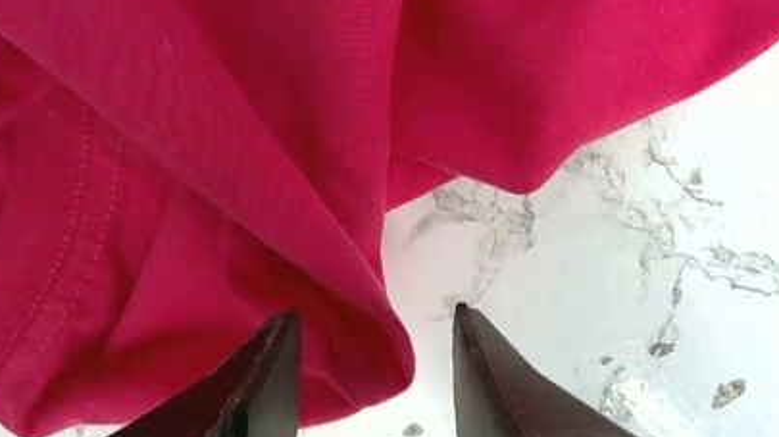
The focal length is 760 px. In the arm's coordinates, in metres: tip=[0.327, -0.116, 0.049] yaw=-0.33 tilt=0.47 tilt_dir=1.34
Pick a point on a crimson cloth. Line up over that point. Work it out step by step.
Crimson cloth: pixel (122, 37)
Spot straight below the gripper: (376, 303)
Offset right in the picture: about -0.045 m
Offset up in the picture: about 0.055 m
Picture right, in the arm's axes = (cos(yaw), sin(yaw)) = (cos(-0.33), sin(-0.33)) = (0.946, -0.324)
Picture up, in the arm's axes = (-sin(yaw), cos(yaw)) = (0.324, 0.946)
Move = offset right * picture right + offset up * picture up = -0.045 * (0.946, -0.324) + 0.055 * (0.324, 0.946) = (-0.025, 0.067) m
New position = tip + move = (0.327, -0.116) + (-0.025, 0.067) = (0.302, -0.049) m
Distance to move = sqrt((-0.025)^2 + 0.067^2) = 0.072 m
Already lined up (within 0.02 m)? 0.072 >= 0.02, so no
